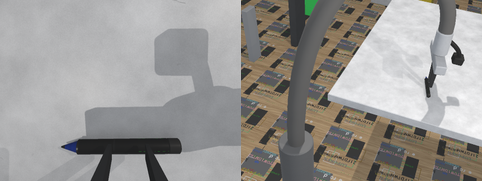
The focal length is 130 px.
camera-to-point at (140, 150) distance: 0.112 m.
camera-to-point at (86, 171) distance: 0.131 m.
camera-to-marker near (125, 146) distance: 0.113 m.
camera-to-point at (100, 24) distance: 0.113 m.
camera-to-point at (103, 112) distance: 0.123 m.
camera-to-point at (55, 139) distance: 0.129 m.
